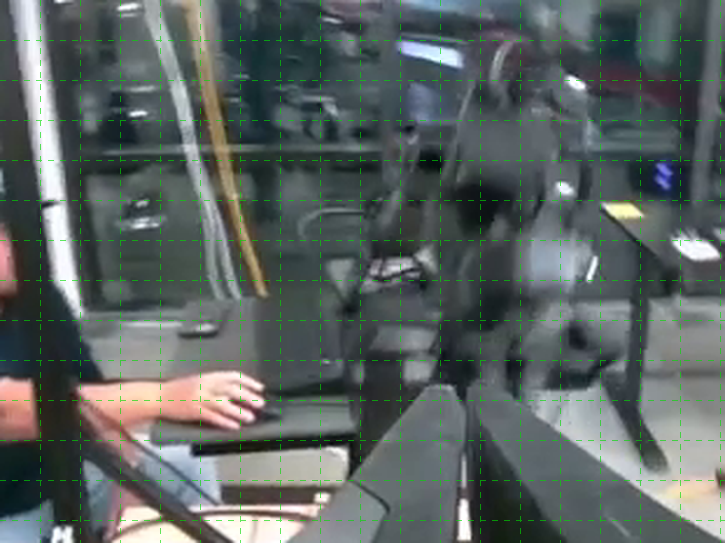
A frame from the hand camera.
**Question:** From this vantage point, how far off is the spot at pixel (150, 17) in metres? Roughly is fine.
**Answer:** approximately 3.8 metres

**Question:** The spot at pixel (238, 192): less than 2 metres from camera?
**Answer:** no

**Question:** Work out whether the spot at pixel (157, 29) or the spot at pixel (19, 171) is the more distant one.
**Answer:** the spot at pixel (157, 29)

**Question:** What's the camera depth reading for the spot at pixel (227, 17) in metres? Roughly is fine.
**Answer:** approximately 3.8 metres

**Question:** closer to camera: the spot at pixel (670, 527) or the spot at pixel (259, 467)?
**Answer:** the spot at pixel (670, 527)

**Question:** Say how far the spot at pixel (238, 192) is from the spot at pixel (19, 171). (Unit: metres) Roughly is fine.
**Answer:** approximately 3.3 metres

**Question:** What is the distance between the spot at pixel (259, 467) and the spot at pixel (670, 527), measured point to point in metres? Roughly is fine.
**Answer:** approximately 1.2 metres

